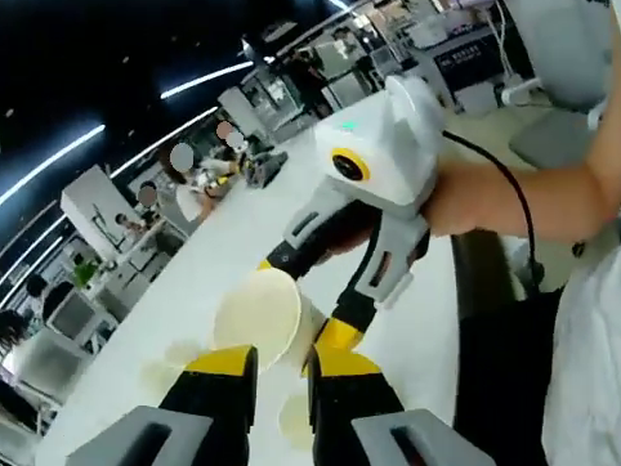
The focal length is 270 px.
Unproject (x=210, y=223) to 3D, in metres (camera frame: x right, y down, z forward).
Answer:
(-0.499, -0.046, 1.303)

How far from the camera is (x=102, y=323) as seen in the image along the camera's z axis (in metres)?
1.585

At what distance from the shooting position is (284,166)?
1316mm

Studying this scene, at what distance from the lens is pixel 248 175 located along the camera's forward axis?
131.6 cm

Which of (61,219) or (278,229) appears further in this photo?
(61,219)

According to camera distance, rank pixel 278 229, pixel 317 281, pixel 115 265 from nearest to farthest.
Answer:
pixel 317 281 → pixel 278 229 → pixel 115 265

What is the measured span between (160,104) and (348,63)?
366.1 centimetres

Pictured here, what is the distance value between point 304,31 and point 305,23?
0.177 m

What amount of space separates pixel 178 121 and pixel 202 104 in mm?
597

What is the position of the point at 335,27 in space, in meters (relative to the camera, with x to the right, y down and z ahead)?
(0.586, -4.025, 4.253)

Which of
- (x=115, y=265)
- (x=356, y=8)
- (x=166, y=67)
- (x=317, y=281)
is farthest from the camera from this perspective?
(x=356, y=8)

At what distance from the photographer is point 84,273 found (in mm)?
2280

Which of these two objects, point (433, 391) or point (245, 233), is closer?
point (433, 391)

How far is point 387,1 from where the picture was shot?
3.682 m

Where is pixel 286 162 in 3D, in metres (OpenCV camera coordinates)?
(-0.119, -0.355, 1.346)

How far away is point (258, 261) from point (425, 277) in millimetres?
428

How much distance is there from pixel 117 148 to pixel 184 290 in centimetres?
464.6

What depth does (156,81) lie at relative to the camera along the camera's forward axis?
319.1 cm

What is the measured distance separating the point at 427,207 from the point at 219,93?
555.3 centimetres

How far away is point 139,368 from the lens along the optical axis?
0.539 m

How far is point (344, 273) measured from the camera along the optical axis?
45.6cm

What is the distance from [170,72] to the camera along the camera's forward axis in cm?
328.4

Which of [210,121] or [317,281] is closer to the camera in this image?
[317,281]
